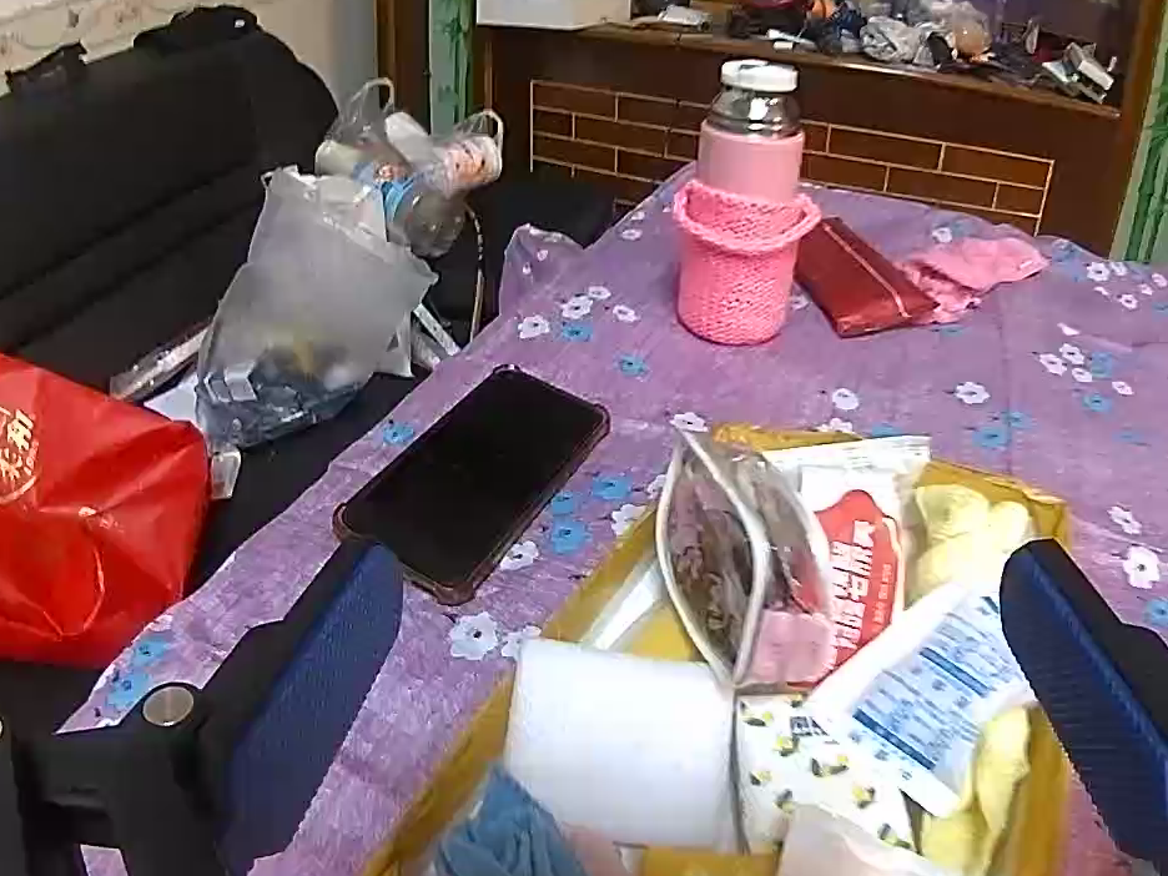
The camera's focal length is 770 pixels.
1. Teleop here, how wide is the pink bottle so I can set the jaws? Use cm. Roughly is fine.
approx. 6 centimeters
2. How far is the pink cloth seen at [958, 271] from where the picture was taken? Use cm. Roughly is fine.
approx. 59 centimeters
